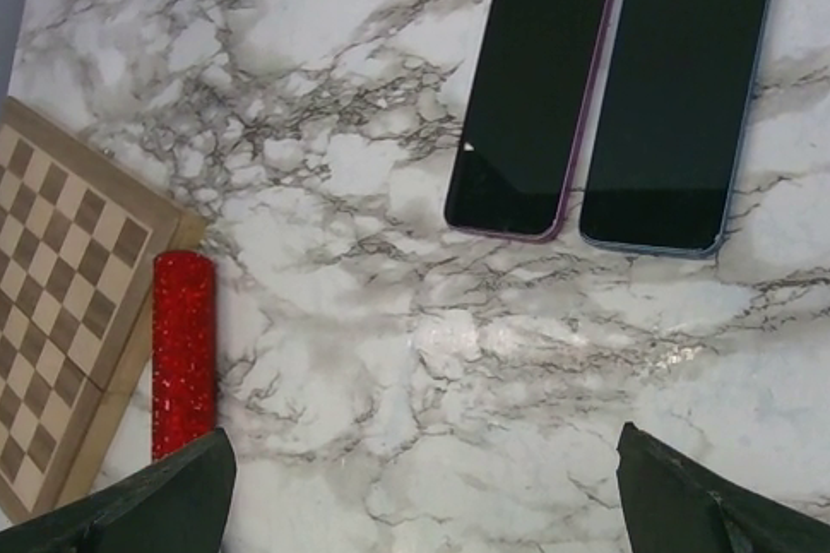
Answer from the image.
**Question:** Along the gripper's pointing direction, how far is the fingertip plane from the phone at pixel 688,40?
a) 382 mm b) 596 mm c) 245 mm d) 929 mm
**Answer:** c

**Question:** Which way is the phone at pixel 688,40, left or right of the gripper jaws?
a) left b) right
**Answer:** b

